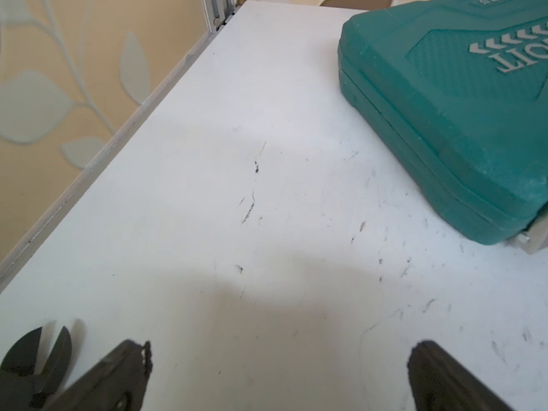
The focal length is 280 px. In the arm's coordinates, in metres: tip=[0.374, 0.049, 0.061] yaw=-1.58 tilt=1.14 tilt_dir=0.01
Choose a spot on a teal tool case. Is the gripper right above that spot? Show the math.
Teal tool case: pixel (506, 91)
Where the gripper would land: (282, 377)
Gap right in the image: about 0.135 m
Gap up in the image: about 0.128 m
Image right, in the arm's axes = (cos(yaw), sin(yaw)) = (cos(-1.58), sin(-1.58)) = (-0.009, -1.000)
Image up, in the arm's axes = (-sin(yaw), cos(yaw)) = (1.000, -0.009)
Move = gap right * image right + gap up * image up = 0.135 * (-0.009, -1.000) + 0.128 * (1.000, -0.009) = (0.127, -0.136) m
Goal = tip + move = (0.374, 0.049) + (0.127, -0.136) = (0.501, -0.087) m
Distance to move = sqrt(0.127^2 + (-0.136)^2) = 0.186 m
Lined up (within 0.02 m)? 0.186 >= 0.02, so no
